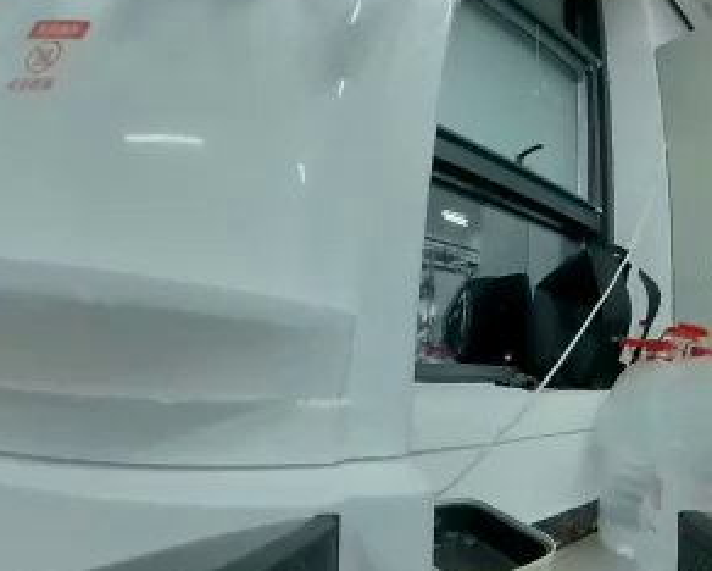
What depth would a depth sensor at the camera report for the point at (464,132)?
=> 1114 millimetres.
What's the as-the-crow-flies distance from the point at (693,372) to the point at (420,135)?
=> 594 millimetres.
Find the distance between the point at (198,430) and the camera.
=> 123 millimetres.
